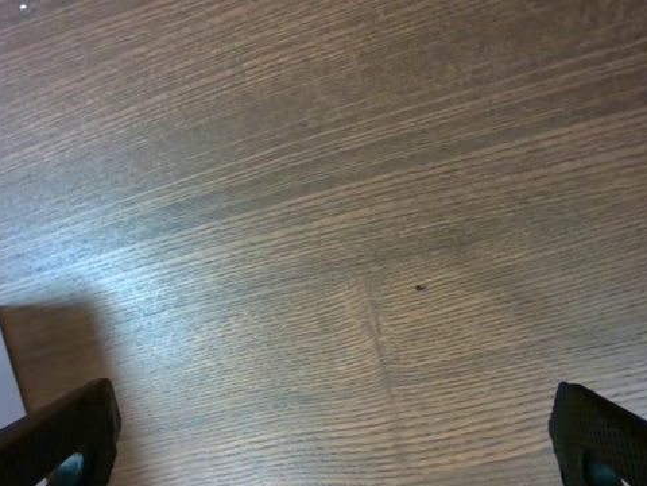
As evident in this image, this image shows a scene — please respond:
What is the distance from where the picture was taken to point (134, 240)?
23.3 centimetres

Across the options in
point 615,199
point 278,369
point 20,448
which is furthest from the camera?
point 278,369

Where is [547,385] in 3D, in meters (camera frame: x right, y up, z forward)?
(0.103, -0.065, 0.196)

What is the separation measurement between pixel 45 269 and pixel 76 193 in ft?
0.151

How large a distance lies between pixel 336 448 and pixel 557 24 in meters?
0.223

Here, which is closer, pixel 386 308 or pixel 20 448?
pixel 20 448

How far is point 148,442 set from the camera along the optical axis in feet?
0.776

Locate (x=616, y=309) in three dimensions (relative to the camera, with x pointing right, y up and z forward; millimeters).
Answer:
(131, -30, 189)

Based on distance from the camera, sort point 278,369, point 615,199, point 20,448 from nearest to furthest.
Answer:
point 20,448 → point 615,199 → point 278,369

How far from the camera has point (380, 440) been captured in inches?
8.35

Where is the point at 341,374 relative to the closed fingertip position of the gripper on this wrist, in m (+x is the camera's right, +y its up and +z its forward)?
(0.006, -0.030, 0.119)

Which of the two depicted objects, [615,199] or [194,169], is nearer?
[615,199]

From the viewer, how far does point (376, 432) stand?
0.696 feet

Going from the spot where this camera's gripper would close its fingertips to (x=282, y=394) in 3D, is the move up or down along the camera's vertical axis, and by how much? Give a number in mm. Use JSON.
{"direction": "down", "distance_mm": 42}

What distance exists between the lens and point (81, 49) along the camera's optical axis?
0.234m

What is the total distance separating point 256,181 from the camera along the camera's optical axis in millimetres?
219

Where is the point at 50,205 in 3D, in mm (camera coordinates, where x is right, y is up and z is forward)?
(-148, 20, 242)

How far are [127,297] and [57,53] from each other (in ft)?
0.447

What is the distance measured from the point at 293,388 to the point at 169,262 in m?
0.091

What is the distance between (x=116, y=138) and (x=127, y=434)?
0.519 feet

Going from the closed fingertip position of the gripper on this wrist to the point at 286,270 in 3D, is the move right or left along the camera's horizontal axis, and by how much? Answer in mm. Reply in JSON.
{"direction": "left", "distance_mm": 21}

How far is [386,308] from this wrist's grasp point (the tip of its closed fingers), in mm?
117

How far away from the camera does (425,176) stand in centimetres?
20.3

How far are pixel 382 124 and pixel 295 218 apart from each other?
61 mm

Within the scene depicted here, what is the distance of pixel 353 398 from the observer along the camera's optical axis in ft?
0.701

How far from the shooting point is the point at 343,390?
0.704 feet

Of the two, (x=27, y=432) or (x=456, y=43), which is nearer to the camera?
(x=27, y=432)
